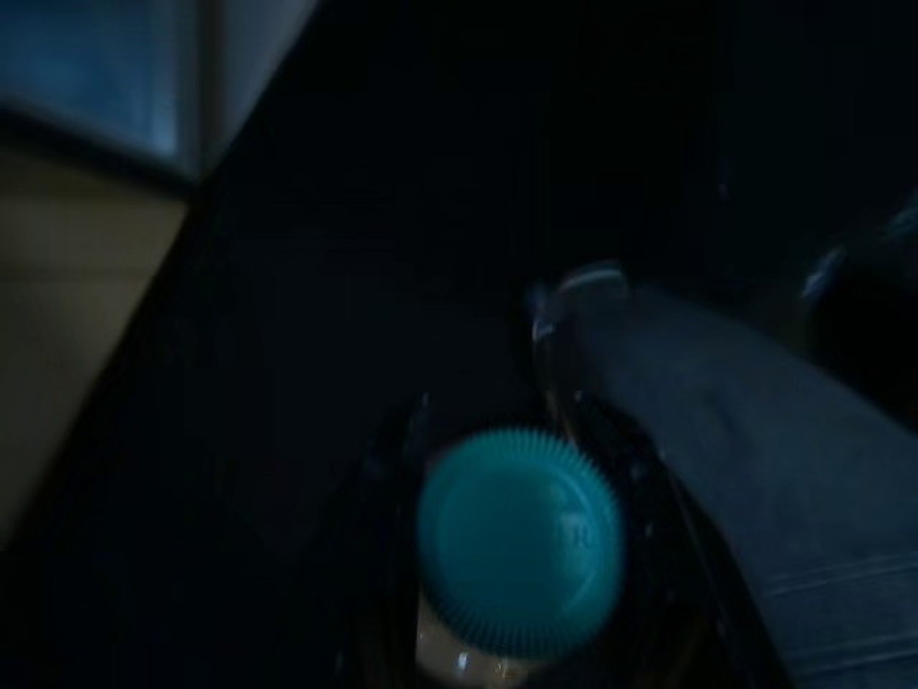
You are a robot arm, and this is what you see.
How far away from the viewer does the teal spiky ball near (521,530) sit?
Depth: 7.6 centimeters.
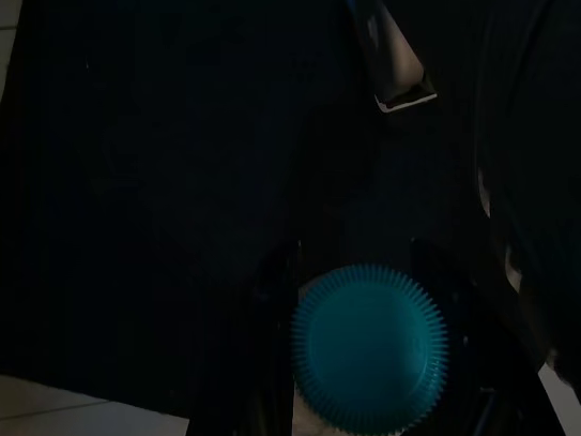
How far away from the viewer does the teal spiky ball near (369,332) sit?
Depth: 7.5 centimeters.
